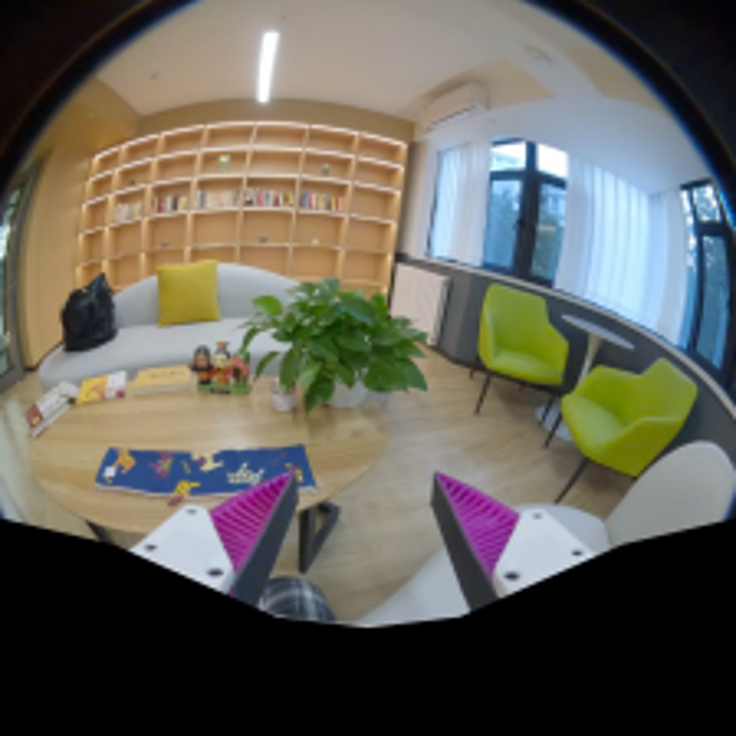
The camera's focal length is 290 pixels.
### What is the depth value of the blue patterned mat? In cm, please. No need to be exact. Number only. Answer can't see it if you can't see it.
47

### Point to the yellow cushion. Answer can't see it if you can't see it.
[188, 290]

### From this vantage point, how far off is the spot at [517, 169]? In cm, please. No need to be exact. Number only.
211

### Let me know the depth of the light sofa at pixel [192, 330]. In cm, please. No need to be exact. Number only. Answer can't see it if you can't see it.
132

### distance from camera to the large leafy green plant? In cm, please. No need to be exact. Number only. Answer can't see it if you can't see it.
62

